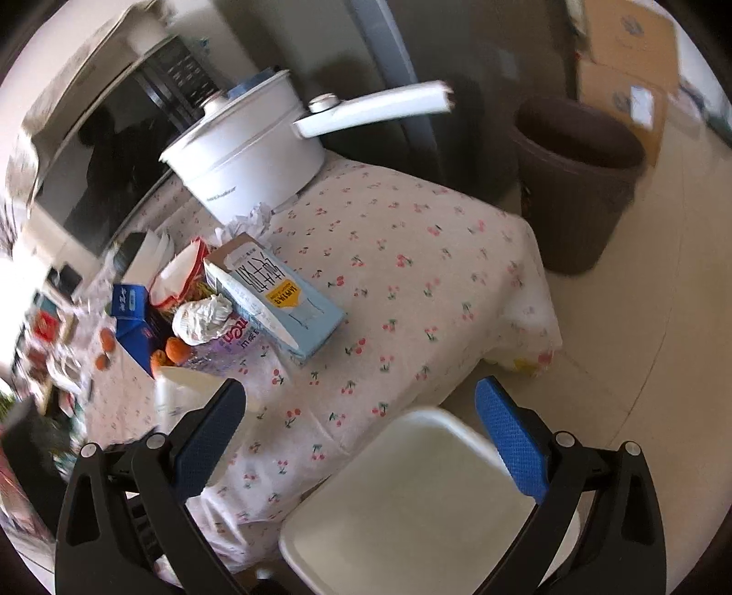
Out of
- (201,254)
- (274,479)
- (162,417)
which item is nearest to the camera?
(162,417)

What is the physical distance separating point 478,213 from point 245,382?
28.1cm

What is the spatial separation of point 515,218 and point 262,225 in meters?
0.275

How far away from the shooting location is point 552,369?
41.5cm

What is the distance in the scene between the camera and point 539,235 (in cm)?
45.5

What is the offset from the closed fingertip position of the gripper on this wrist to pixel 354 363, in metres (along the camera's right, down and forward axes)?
(-0.006, 0.011, 0.090)

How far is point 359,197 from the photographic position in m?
0.336

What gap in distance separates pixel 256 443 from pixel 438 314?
0.186 m

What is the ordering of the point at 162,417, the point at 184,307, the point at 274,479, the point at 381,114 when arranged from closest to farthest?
the point at 162,417 < the point at 274,479 < the point at 184,307 < the point at 381,114

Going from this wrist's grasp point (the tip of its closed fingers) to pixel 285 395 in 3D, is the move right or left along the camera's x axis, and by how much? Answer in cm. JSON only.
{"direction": "left", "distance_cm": 6.5}

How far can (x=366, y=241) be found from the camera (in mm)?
288

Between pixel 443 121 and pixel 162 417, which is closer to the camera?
pixel 162 417

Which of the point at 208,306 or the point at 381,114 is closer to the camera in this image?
the point at 208,306

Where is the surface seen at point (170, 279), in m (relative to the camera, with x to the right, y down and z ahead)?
(-0.194, -0.024, 0.241)

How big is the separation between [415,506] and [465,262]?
13.93 inches

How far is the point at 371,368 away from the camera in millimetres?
211

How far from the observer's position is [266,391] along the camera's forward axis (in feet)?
0.771

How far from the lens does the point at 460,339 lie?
8.04 inches

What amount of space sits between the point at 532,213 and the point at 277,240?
442 millimetres

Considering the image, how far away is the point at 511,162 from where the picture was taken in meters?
0.546

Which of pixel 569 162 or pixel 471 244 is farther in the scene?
pixel 569 162

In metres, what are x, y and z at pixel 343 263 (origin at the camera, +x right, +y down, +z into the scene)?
(-0.017, -0.040, 0.283)

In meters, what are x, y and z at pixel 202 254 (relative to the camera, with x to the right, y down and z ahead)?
(-0.155, -0.048, 0.244)

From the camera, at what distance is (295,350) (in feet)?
0.646

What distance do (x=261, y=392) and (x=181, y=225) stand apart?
51.0 cm

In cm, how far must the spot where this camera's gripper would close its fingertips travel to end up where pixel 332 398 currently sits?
9.0

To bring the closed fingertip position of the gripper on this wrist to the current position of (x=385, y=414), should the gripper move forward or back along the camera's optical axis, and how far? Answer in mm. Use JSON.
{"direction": "forward", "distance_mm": 63}
